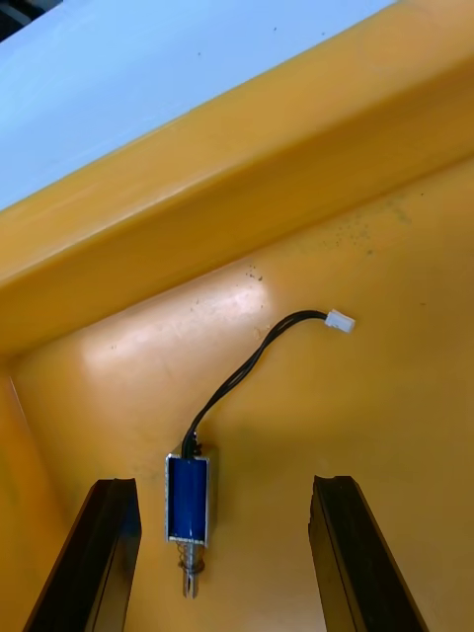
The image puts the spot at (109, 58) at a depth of 15.3 cm.
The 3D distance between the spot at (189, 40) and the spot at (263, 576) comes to 20.1 cm.
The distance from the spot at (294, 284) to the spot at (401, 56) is 7.8 cm.
